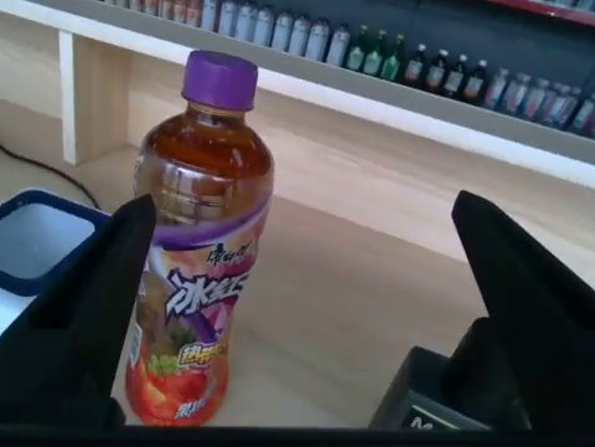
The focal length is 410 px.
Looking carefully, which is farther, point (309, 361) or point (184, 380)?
point (309, 361)

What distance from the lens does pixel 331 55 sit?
5.760 feet

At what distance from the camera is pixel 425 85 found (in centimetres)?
170.3

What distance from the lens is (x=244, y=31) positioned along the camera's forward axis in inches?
69.47

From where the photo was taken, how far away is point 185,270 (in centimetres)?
17.7

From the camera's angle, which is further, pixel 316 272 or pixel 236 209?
pixel 316 272

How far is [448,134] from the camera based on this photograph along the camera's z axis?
13.51 inches

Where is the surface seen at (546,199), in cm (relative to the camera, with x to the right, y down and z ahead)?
(25.4, -2.5, 42.5)

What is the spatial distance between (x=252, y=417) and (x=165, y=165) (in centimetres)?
17.6

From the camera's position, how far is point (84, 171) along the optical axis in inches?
17.64

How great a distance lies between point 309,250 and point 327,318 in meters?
0.09

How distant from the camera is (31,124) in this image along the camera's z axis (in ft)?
1.68

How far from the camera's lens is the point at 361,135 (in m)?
0.44

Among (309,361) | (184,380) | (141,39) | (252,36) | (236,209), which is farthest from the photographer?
(252,36)

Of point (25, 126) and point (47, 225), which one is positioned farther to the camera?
point (25, 126)

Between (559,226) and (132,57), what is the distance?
0.52 m

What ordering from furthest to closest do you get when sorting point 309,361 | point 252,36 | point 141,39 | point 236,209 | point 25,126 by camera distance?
point 252,36
point 25,126
point 141,39
point 309,361
point 236,209

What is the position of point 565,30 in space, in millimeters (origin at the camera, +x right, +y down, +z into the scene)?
(1019, -735, 1576)

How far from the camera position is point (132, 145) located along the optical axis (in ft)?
1.72

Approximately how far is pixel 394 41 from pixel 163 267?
1807 millimetres

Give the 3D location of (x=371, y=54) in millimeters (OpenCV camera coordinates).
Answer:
(303, -706, 1694)

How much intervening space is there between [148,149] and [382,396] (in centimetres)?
23.1

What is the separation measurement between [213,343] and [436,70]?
5.611 ft
